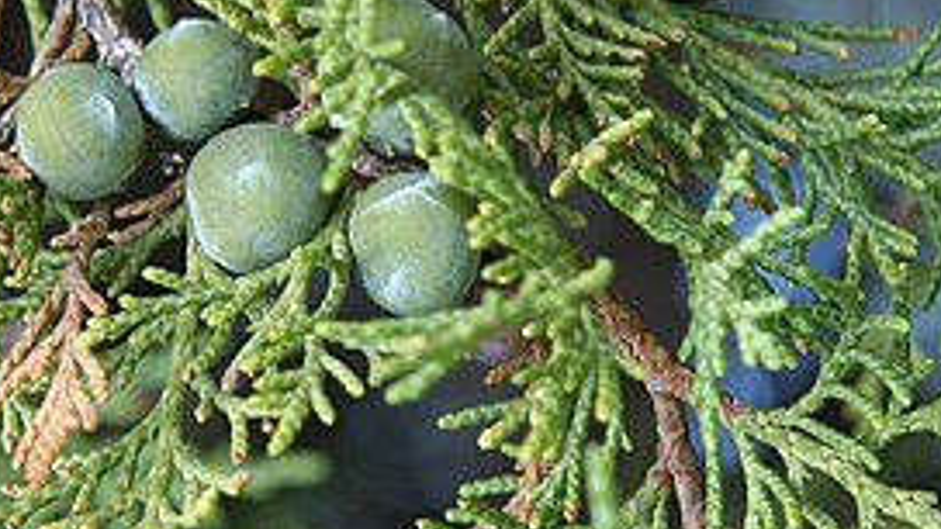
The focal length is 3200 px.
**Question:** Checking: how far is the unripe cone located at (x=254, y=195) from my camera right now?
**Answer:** approximately 215 mm

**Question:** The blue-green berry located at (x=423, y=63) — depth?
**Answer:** approximately 220 mm

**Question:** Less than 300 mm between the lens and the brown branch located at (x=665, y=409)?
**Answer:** yes

